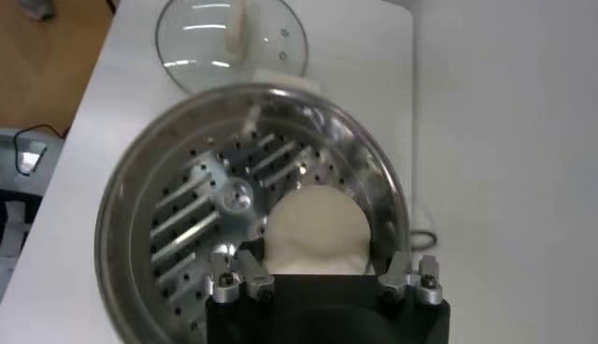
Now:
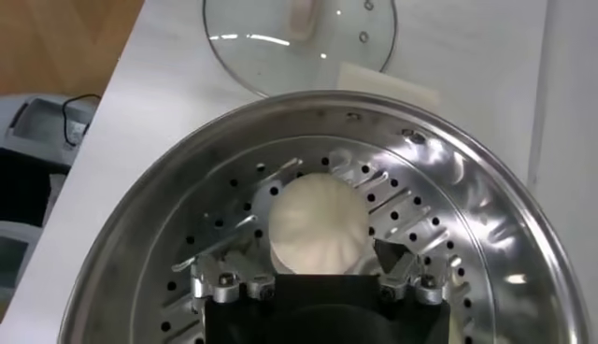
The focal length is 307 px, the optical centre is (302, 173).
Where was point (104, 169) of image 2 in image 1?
[83, 168]
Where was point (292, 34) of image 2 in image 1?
[229, 55]
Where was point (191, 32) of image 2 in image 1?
[147, 59]
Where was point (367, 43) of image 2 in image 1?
[286, 60]
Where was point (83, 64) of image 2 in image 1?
[29, 98]
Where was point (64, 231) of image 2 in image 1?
[53, 220]
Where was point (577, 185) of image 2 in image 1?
[447, 151]
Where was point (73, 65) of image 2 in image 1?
[18, 101]
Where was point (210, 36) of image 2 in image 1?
[166, 63]
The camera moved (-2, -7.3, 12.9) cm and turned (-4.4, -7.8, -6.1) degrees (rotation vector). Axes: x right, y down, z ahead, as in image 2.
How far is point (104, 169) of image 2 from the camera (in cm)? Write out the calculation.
Same point in image 1: (83, 168)
Lens distortion: small
With the camera's turn undone = (83, 168) rotated by (4.4, 7.8, 6.1) degrees = (142, 126)
Parallax in y = 126 - 169 = -43 px
Pixels from centre = 126 - 173 = -47 px
Depth = (focal length * move down - pixels from centre * move ahead) / parallax = (307 * (-7.3) - (-47) * 12.9) / (-43) = (-2241.1 - (-606.3)) / (-43) = -1634.8 / (-43) = 38.0 cm
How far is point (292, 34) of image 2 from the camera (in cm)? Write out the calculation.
Same point in image 1: (229, 55)
Lens distortion: small
With the camera's turn undone = (229, 55) rotated by (4.4, 7.8, 6.1) degrees = (285, 25)
Parallax in y = 25 - 34 = -9 px, too small to triangulate
Estimated depth ≈ 44.5 cm
